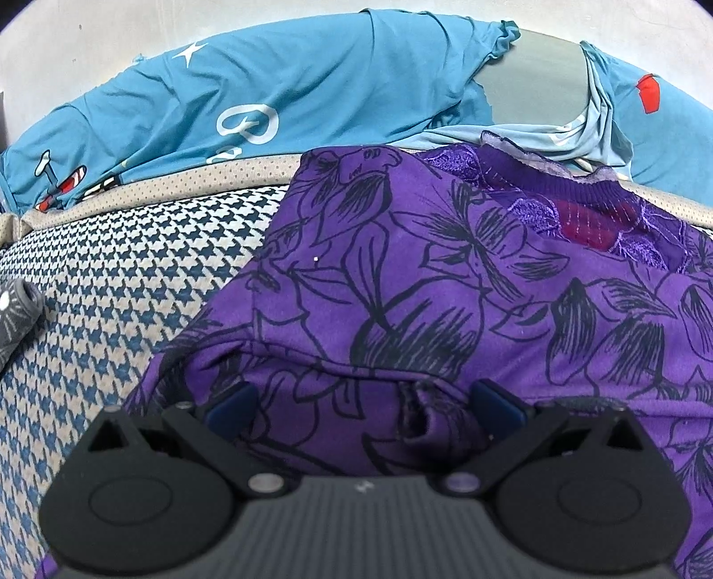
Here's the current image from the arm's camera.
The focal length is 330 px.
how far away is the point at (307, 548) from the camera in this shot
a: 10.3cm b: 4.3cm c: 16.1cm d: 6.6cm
b
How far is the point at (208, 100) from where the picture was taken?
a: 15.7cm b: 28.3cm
b
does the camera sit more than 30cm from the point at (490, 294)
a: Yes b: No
b
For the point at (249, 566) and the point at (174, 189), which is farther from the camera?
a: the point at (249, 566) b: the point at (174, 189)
b
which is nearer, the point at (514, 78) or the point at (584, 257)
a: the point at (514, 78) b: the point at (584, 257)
b
